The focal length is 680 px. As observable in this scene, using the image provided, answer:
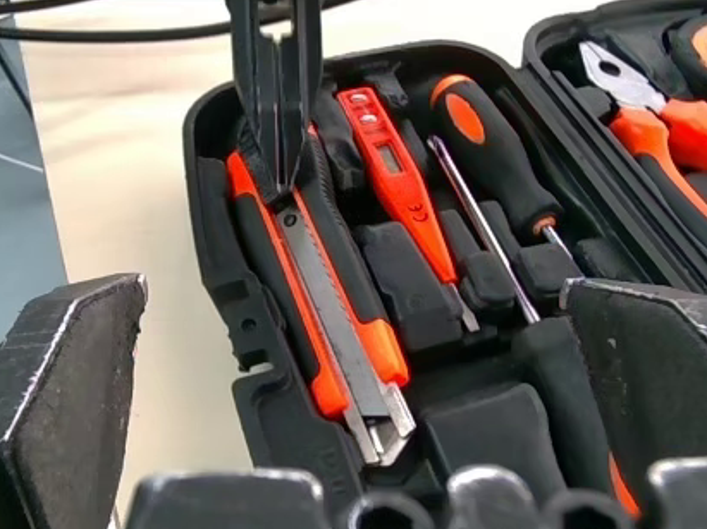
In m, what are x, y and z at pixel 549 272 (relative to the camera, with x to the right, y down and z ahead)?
(0.064, 0.002, 0.229)

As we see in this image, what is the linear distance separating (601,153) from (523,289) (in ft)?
0.221

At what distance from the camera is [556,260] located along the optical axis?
0.232 meters

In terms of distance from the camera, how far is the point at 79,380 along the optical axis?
0.072 metres

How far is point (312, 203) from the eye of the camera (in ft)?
0.791

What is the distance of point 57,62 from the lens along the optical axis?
1.098 feet

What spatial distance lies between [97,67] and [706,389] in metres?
0.326

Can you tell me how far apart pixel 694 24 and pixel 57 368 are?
12.79 inches

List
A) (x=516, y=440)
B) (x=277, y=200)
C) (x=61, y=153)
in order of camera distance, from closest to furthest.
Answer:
(x=516, y=440) → (x=277, y=200) → (x=61, y=153)

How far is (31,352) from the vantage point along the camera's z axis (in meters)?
0.066

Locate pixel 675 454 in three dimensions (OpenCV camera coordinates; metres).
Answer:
(0.036, 0.021, 0.078)

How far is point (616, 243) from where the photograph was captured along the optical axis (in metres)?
0.238

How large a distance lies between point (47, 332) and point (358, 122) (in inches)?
8.50

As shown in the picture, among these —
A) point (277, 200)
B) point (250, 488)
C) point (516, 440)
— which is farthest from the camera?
point (277, 200)

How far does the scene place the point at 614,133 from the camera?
0.269 meters

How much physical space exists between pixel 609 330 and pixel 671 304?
1.4 centimetres

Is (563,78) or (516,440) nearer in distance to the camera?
(516,440)

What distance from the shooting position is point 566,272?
0.229 m

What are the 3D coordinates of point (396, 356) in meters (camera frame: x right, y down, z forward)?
(0.013, 0.027, 0.206)

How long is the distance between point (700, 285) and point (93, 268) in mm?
209

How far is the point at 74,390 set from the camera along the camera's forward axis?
0.230ft

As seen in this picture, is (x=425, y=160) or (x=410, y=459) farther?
(x=425, y=160)

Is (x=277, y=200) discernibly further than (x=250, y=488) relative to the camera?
Yes
